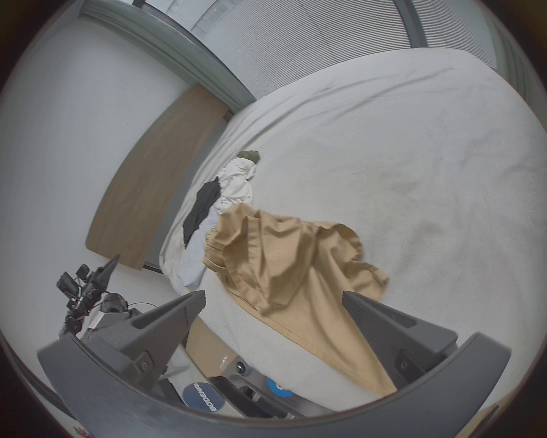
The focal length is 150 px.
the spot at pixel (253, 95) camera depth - 1.08 m
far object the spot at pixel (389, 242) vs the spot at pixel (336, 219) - the spot at pixel (336, 219)
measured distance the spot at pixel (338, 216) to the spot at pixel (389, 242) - 0.11 m
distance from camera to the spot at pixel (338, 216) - 0.27 m
